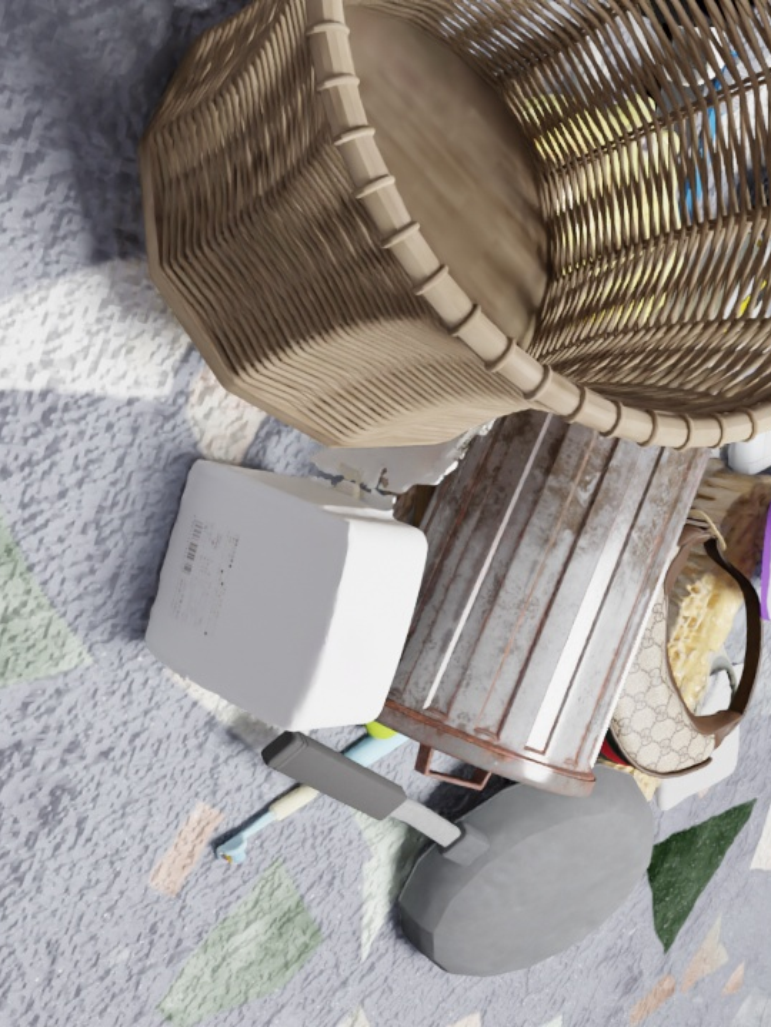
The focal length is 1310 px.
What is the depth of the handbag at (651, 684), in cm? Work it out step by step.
Opposite edges: (704, 513), (609, 764)
Physical size parallel to the image plane ≈ 17.0 cm
Size in pixels = √((704 − 609)² + (764 − 513)²) = 268 px
Distance = focal length × physical size / size in pixels = 1310 × 17.0 / 268 = 83.1 cm
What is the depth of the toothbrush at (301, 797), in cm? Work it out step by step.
Opposite edges: (216, 857), (392, 730)
Physical size parallel to the image plane ≈ 11.9 cm
Size in pixels = √((392 − 216)² + (857 − 730)²) = 217 px
Distance = focal length × physical size / size in pixels = 1310 × 11.9 / 217 = 71.8 cm
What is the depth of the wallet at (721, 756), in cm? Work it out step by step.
Opposite edges: (728, 675), (661, 810)
Physical size parallel to the image plane ≈ 11.8 cm
Size in pixels = √((728 − 661)² + (810 − 675)²) = 151 px
Distance = focal length × physical size / size in pixels = 1310 × 11.8 / 151 = 102.4 cm
